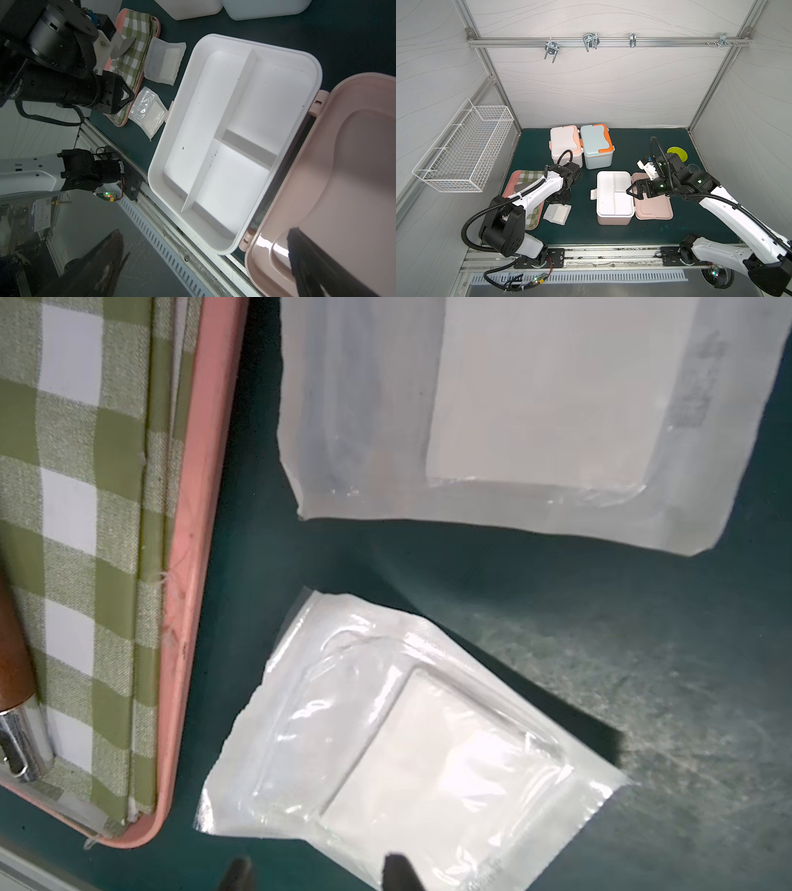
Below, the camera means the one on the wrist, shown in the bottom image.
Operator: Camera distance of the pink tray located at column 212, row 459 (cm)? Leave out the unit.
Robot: 13.9
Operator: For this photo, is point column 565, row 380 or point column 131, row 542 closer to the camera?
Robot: point column 565, row 380
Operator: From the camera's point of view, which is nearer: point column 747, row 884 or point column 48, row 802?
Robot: point column 747, row 884
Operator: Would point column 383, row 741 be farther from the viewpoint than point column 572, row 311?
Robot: Yes
